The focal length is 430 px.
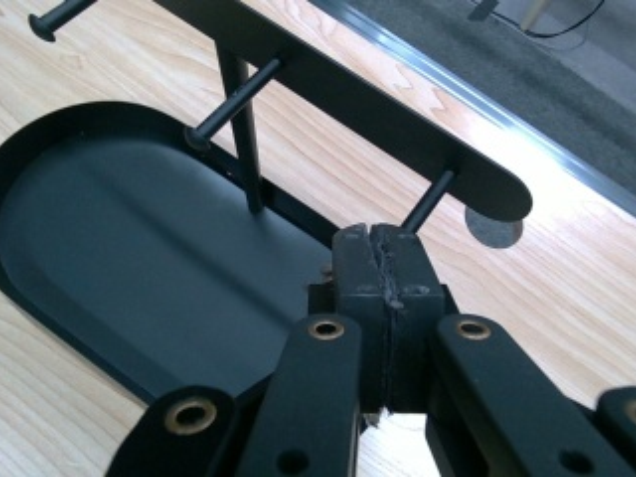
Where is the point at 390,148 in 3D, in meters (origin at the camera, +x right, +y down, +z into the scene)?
(0.024, -0.030, 0.140)

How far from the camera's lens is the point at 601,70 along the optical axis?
53.28 inches

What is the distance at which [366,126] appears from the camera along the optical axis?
140mm

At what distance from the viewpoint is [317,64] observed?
0.439 ft

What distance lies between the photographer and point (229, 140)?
34.0 cm

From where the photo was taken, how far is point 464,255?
327 millimetres

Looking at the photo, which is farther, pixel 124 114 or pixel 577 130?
pixel 577 130

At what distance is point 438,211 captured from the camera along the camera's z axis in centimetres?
33.9

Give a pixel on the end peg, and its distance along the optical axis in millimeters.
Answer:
(428,201), 125 millimeters

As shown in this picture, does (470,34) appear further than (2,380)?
Yes

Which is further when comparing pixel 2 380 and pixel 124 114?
pixel 124 114

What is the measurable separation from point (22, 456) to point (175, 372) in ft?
0.30

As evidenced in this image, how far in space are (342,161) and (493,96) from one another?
3.646ft

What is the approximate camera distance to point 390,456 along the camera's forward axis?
0.27m

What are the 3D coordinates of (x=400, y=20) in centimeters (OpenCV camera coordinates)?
(26.0, -68.4, 134.0)

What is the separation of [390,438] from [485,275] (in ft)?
0.45

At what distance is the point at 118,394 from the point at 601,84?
1.59m

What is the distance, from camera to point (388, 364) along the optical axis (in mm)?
81
